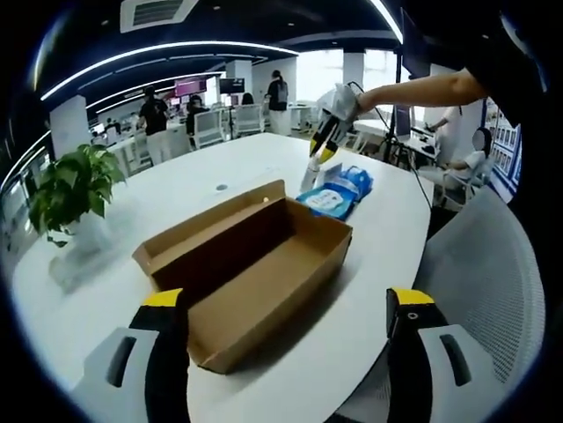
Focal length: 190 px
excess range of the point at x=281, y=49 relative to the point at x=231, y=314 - 3.71 m
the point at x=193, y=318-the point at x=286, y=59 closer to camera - the point at x=193, y=318
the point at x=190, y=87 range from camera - 2.42 m
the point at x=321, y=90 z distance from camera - 4.63 m
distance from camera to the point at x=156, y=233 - 0.40 m
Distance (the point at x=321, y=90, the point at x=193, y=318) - 5.85 m
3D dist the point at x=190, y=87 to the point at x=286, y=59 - 4.00 m
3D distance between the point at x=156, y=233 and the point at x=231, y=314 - 0.31 m
